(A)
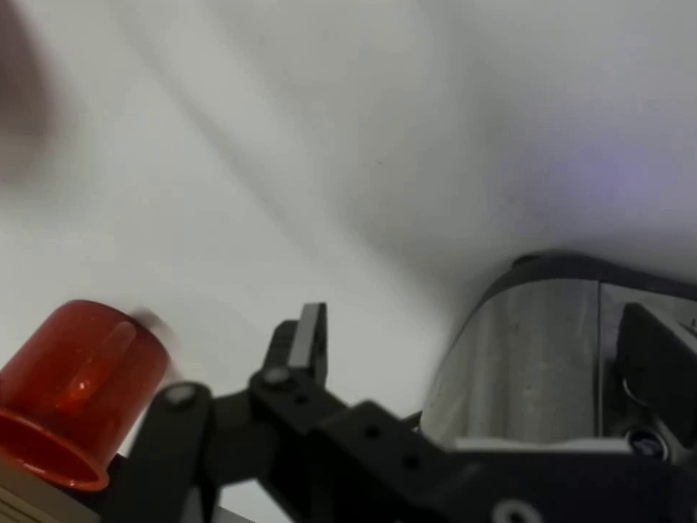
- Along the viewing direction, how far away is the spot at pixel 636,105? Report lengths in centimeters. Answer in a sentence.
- The camera sees the spot at pixel 636,105 at a depth of 15.6 centimetres.
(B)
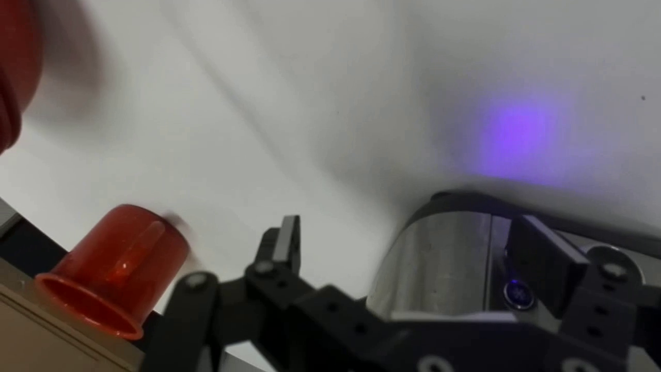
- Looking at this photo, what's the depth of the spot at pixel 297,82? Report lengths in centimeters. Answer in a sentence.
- Seen from the camera, the spot at pixel 297,82 lies at a depth of 18.6 centimetres.
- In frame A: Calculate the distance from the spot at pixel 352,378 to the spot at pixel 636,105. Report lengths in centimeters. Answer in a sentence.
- The estimated distance from the spot at pixel 636,105 to the spot at pixel 352,378 is 20.8 centimetres.
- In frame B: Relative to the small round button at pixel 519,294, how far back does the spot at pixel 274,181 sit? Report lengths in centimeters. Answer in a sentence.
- The depth offset of the spot at pixel 274,181 relative to the small round button at pixel 519,294 is 9.2 centimetres.
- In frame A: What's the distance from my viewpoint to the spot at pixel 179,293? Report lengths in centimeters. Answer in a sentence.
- The estimated depth of the spot at pixel 179,293 from the camera is 30.4 centimetres.
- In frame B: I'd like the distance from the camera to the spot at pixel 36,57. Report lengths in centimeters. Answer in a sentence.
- Seen from the camera, the spot at pixel 36,57 lies at a depth of 20.5 centimetres.
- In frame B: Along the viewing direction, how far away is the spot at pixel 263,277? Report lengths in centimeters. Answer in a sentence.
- From the lens, the spot at pixel 263,277 is about 11.2 centimetres away.
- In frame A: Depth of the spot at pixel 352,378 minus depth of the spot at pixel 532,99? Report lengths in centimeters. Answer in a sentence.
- Compared with the spot at pixel 532,99, the spot at pixel 352,378 is farther from the lens by 14.4 centimetres.
